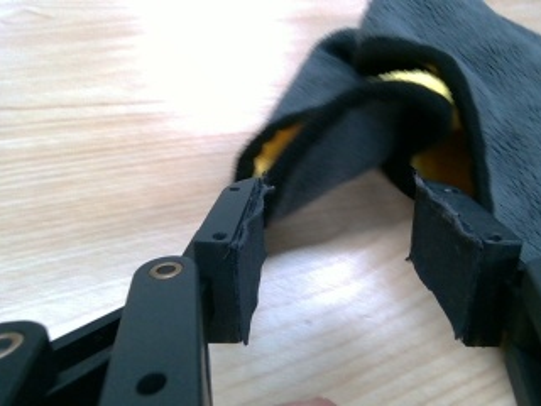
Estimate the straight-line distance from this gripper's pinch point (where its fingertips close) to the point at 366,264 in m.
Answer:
0.04

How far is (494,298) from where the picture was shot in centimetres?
7.2

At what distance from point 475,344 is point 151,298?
0.07 metres

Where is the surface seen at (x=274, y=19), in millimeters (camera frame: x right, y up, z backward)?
(3, 110, -219)

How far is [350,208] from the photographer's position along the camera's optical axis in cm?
15.5

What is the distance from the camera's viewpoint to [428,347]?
0.13 meters

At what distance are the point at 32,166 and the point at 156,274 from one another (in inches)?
4.15

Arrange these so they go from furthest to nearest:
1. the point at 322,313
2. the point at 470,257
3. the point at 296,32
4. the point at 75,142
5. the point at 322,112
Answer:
the point at 296,32 → the point at 75,142 → the point at 322,313 → the point at 322,112 → the point at 470,257

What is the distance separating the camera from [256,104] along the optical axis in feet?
0.59

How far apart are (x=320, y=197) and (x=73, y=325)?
10.0 centimetres

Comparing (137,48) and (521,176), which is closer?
(521,176)

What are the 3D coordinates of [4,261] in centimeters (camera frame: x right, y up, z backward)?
(-8.8, -1.9, -12.8)

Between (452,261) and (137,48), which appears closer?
(452,261)

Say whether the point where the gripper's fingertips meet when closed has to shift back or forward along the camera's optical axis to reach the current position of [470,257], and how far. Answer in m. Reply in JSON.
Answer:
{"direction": "back", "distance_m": 0.039}

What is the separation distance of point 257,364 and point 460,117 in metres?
0.10

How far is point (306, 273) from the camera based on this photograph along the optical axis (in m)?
0.14

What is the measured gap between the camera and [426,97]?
105mm

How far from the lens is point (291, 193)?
121 millimetres

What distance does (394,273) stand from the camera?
14.2 centimetres

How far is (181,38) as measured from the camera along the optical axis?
7.80 inches

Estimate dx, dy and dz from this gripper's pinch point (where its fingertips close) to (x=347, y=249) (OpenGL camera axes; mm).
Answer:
(11, -12, -34)

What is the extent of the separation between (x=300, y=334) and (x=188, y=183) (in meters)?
0.07

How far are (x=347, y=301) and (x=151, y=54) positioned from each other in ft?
0.50

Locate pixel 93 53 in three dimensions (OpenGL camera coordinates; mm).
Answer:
(-85, 73, -184)

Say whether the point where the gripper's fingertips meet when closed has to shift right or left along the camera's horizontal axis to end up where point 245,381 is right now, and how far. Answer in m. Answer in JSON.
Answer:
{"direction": "left", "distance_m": 0.028}

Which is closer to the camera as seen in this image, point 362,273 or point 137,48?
point 362,273

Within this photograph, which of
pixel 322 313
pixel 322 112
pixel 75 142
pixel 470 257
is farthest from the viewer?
pixel 75 142
